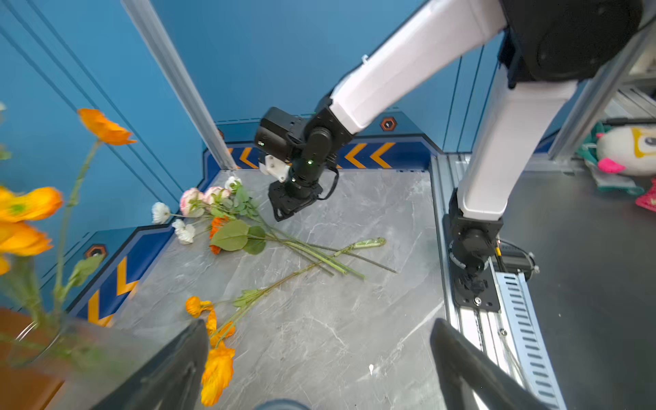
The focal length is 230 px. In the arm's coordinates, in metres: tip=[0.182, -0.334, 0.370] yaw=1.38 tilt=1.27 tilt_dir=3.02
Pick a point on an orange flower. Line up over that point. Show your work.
Orange flower: pixel (112, 134)
Spot straight below the gripper: below the image
Error right in the image ~ -0.263 m
Error up in the image ~ 0.234 m
Image right, in the arm's axes = (cos(yaw), sin(yaw)) = (cos(1.38), sin(1.38)) = (0.190, 0.982)
Image up, in the arm's axes = (-sin(yaw), cos(yaw)) = (-0.982, 0.190)
Move = error right * image right + error up * image up = -0.263 * (0.190, 0.982) + 0.234 * (-0.982, 0.190) = (-0.280, -0.214) m
Target = tip + move = (0.182, -0.334) + (-0.280, -0.214) = (-0.098, -0.548) m
Length of the move = sqrt((-0.280)**2 + (-0.214)**2) = 0.352 m
Lined up already (within 0.02 m)? 0.352 >= 0.02, so no
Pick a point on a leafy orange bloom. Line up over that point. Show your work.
Leafy orange bloom: pixel (217, 376)
Spot straight below the gripper: below the image
Error right in the image ~ -0.184 m
Error up in the image ~ 0.036 m
Image right, in the arm's axes = (cos(yaw), sin(yaw)) = (cos(1.38), sin(1.38)) = (0.190, 0.982)
Image up, in the arm's axes = (-sin(yaw), cos(yaw)) = (-0.982, 0.190)
Move = error right * image right + error up * image up = -0.184 * (0.190, 0.982) + 0.036 * (-0.982, 0.190) = (-0.070, -0.174) m
Target = tip + move = (0.182, -0.334) + (-0.070, -0.174) = (0.112, -0.508) m
Length of the move = sqrt((-0.070)**2 + (-0.174)**2) = 0.188 m
Lined up already (within 0.02 m)? 0.188 >= 0.02, so no
